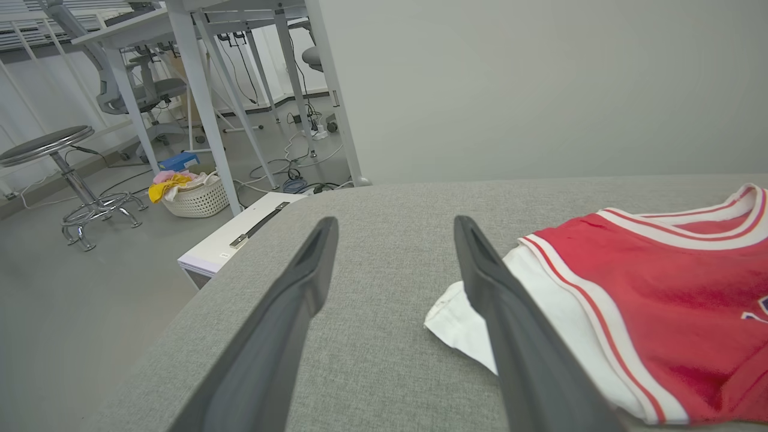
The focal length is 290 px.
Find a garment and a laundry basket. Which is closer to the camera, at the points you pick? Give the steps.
Garment: pixel (644, 282), depth ≈ 19.0 cm
Laundry basket: pixel (201, 201), depth ≈ 119.1 cm
Compare the depths: 19.0 < 119.1
Closer: garment
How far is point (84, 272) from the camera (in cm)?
110.8
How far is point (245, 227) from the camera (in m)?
0.789
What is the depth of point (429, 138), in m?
0.624
